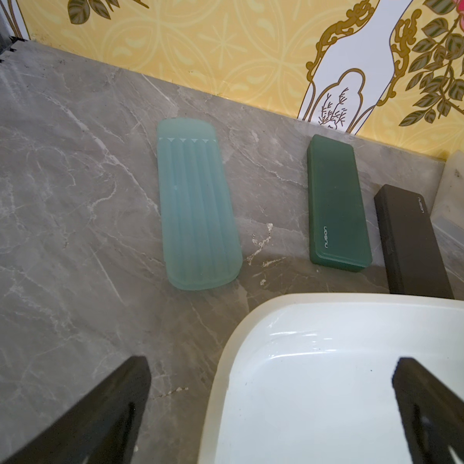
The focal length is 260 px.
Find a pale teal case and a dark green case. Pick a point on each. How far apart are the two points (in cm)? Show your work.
Pale teal case: pixel (199, 208), depth ≈ 29.8 cm
Dark green case: pixel (338, 205), depth ≈ 33.3 cm
Offset across the image ≈ 16.9 cm
Depth offset = 33.3 − 29.8 = 3.5 cm
Total distance = √(offset across the image² + depth offset²) = √(16.9² + 3.5²) = 17.3 cm
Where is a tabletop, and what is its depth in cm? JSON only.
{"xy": [13, 240], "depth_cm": 23.1}
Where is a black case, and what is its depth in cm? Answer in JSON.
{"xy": [411, 245], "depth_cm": 33.2}
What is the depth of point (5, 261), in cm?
22.1
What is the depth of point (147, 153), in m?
0.324
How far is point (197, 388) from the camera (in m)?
0.212
